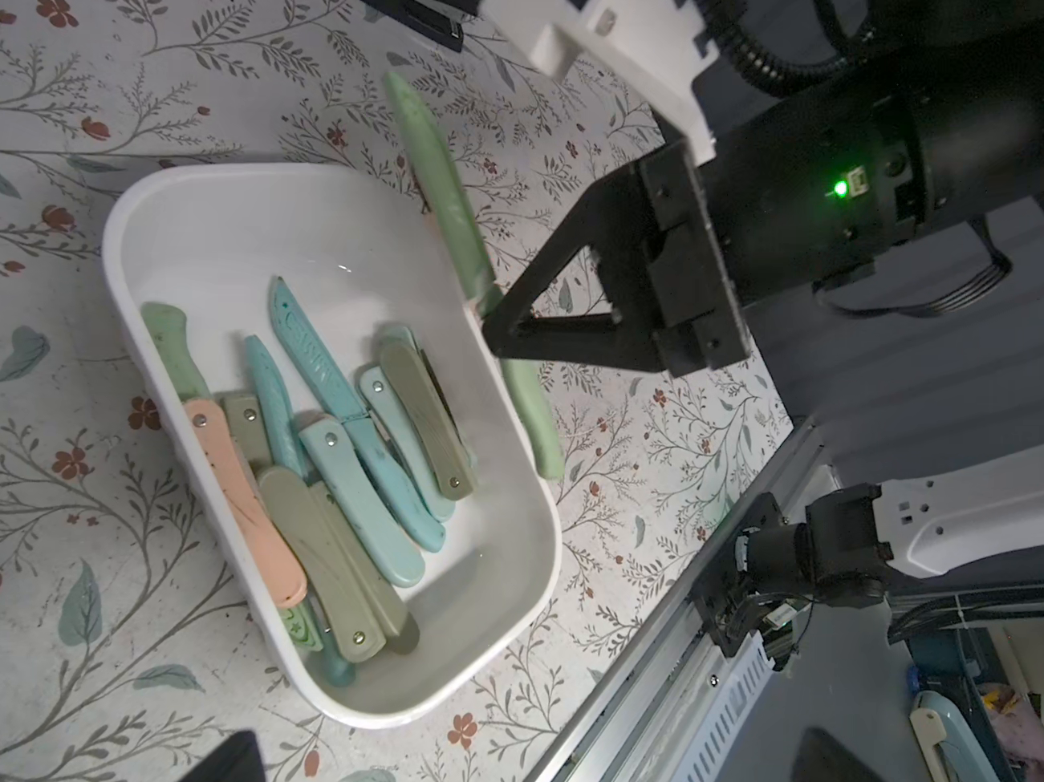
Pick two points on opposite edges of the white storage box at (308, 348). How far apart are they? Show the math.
Actual size ≈ 24.6 cm
Edge pixels: (225, 165), (462, 684)
Size in pixels = √((462 - 225)² + (684 - 165)²) = 571 px
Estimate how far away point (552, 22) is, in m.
0.177
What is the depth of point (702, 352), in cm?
17.9
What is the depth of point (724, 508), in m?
0.553
